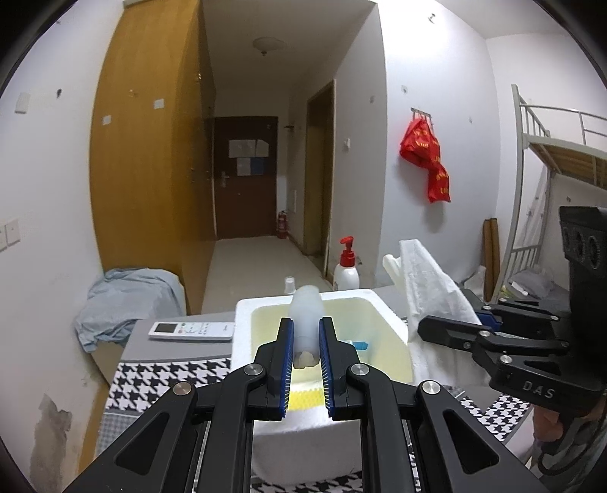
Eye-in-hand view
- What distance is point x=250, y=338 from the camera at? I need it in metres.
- roughly 0.211 m
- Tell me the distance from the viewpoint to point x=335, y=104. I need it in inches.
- roughly 70.1 in
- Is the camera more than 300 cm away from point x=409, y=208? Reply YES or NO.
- NO
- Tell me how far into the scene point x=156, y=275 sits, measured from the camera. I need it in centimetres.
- roughly 114.6 cm
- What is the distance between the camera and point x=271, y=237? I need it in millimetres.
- roughly 3919 mm
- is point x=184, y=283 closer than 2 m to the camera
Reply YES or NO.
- YES
